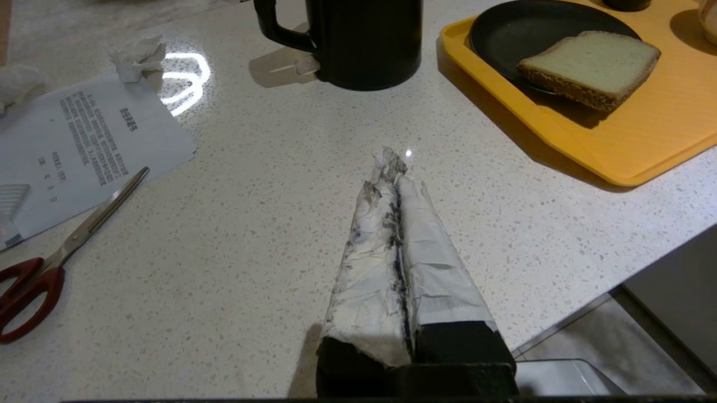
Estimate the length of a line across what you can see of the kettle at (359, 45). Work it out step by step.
Real span: about 16.1 cm
Endpoints: (283, 45), (421, 45)
Span in the image = 421 - 283 = 138 px
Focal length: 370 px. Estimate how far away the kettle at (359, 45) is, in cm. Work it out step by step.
Distance = focal length * real span / span in the image = 370 * 16.1 / 138 = 43.2 cm
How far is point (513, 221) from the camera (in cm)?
32.5
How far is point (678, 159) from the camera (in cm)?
34.9
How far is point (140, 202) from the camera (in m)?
0.375
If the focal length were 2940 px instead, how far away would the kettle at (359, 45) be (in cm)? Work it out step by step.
Distance = focal length * real span / span in the image = 2940 * 16.1 / 138 = 343.0 cm
